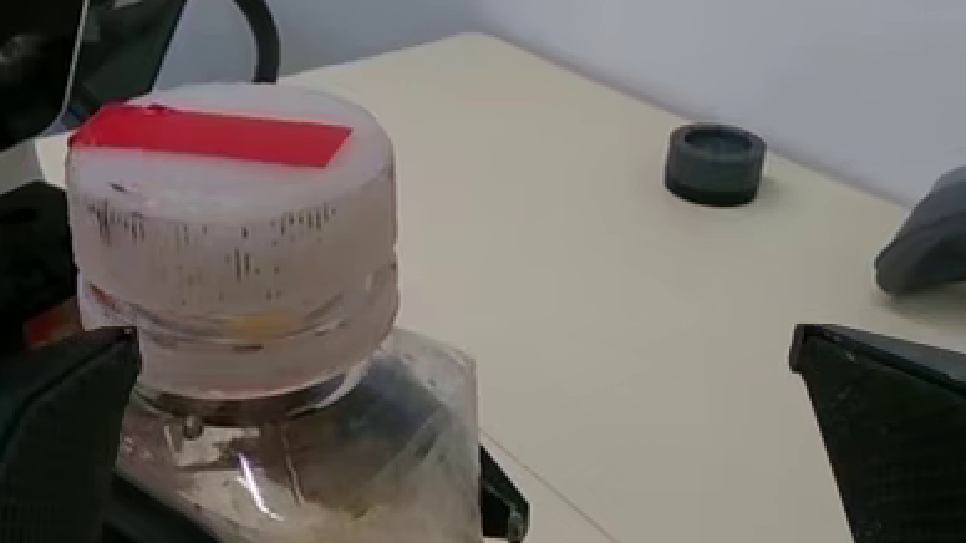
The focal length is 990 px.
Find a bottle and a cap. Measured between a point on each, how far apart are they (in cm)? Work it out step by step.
Bottle: pixel (300, 424), depth ≈ 11.8 cm
Cap: pixel (235, 207), depth ≈ 10.4 cm
Gap across the image ≈ 2.6 cm
Depth gap = 11.8 − 10.4 = 1.4 cm
Distance = √(gap across the image² + depth gap²) = √(2.6² + 1.4²) = 3.0 cm
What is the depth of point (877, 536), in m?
0.088
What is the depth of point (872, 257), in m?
0.574
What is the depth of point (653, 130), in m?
0.728
